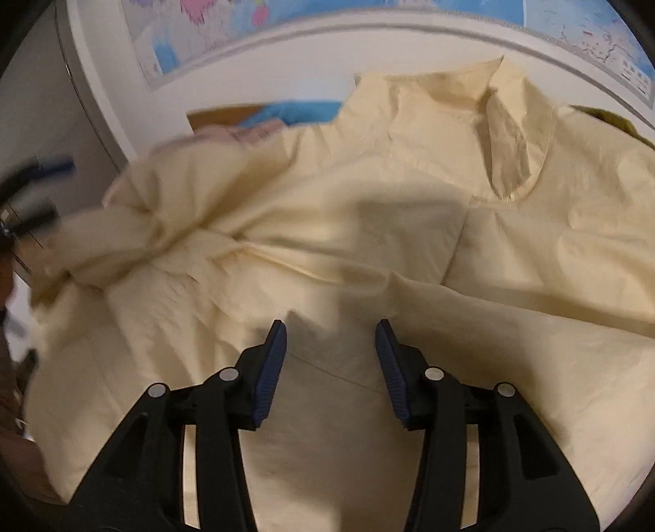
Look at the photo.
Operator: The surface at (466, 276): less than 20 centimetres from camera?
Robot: yes
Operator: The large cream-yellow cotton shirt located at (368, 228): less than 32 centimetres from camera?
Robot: yes
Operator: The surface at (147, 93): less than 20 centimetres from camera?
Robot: no
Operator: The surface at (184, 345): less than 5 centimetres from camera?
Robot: no
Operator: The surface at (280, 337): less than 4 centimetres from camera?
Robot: no
